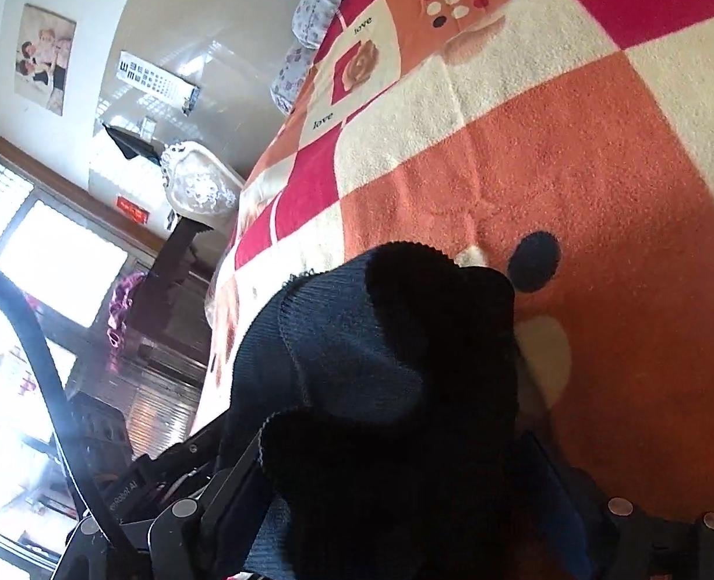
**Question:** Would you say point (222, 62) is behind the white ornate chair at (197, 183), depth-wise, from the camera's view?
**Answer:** no

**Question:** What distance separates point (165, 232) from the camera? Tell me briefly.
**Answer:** Around 234 centimetres.

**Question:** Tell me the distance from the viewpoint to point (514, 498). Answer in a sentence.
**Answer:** It's roughly 9 centimetres from the lens.

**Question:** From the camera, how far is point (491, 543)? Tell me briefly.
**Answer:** Depth: 8 centimetres.

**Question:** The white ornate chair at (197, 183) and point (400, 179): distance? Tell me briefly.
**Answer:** Estimated: 160 centimetres.

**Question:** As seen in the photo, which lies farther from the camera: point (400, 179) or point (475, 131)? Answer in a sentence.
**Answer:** Point (400, 179) is deeper.

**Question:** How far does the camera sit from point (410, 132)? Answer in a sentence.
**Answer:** The depth is 25 centimetres.

